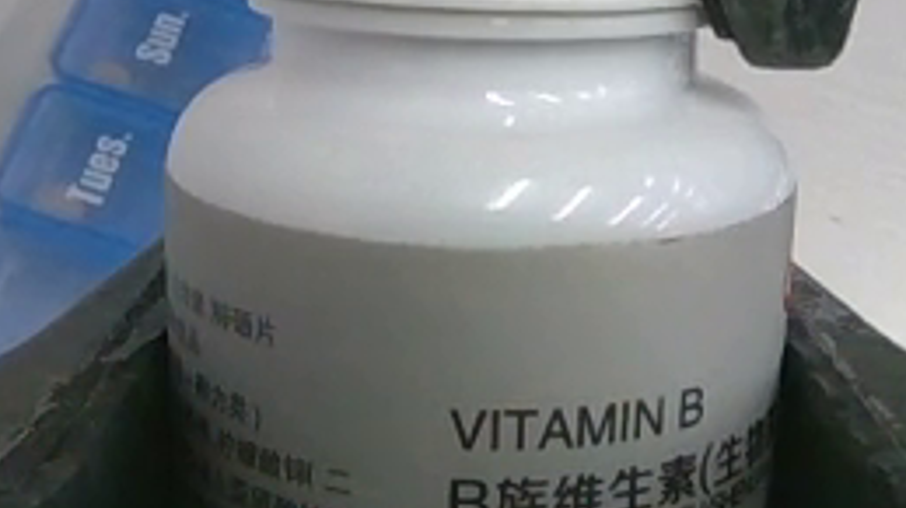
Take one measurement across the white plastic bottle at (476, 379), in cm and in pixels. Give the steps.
Real span ~ 4.4 cm
Endpoints: (176, 371), (774, 388)
Apparent span = sqrt((774 - 176)**2 + (388 - 371)**2) = 598 px
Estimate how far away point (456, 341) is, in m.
0.09
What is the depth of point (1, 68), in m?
0.29
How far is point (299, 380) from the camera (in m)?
0.09
